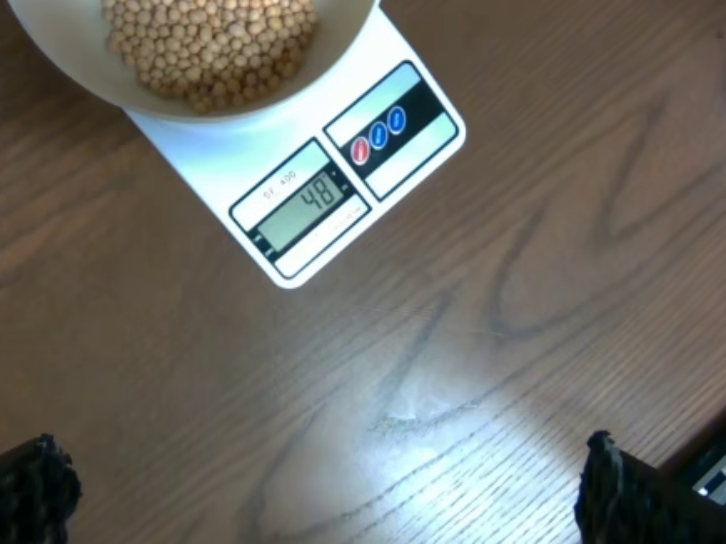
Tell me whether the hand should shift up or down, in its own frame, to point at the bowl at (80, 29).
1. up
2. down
1
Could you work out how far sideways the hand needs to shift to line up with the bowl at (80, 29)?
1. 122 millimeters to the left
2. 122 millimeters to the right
1
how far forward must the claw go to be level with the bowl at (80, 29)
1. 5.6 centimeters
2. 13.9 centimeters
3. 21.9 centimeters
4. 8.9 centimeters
3
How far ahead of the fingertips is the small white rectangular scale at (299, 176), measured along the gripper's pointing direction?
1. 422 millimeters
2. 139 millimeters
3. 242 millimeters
3
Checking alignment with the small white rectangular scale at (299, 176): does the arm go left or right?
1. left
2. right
1
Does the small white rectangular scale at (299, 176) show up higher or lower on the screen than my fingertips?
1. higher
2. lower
1
